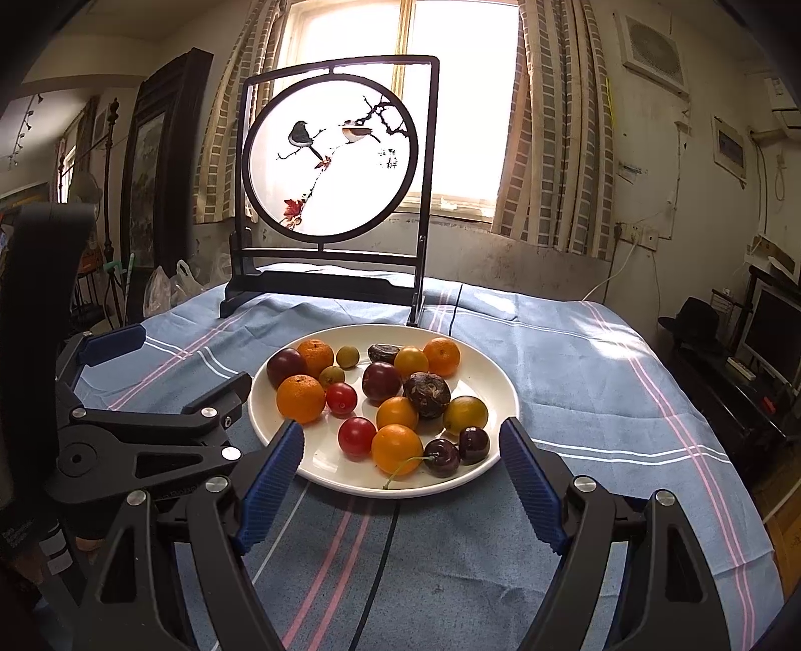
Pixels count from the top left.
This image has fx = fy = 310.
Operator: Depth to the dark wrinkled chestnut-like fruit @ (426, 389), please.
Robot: roughly 25 centimeters
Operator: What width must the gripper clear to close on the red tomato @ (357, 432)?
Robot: roughly 3 centimeters
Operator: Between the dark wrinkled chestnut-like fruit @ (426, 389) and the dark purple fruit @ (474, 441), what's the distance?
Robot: roughly 6 centimeters
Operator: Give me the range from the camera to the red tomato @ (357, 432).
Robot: roughly 23 centimeters
